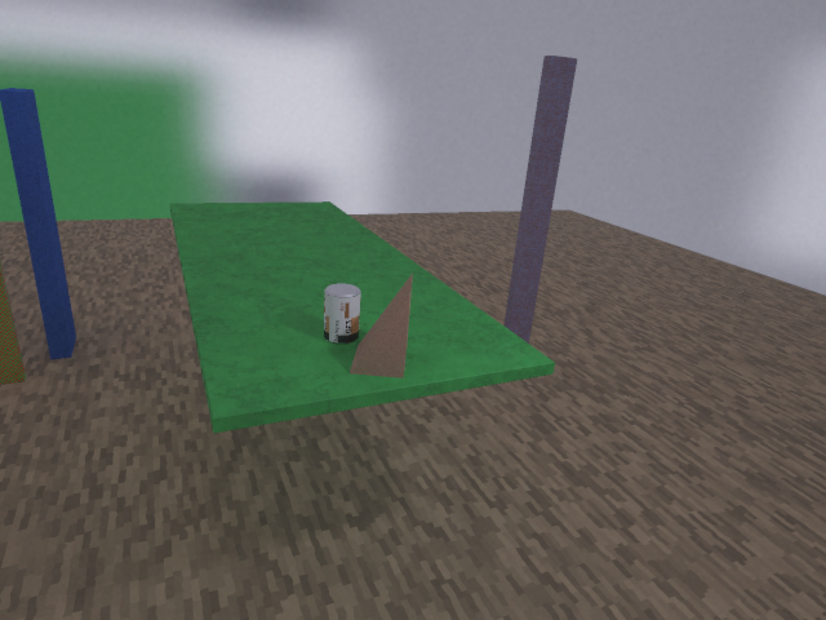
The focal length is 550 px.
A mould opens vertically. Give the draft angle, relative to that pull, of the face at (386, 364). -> about 0°
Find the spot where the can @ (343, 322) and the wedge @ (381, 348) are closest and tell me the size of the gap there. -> about 1.4 cm
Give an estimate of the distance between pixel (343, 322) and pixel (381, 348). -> about 14.5 cm
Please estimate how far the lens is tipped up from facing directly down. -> about 68°
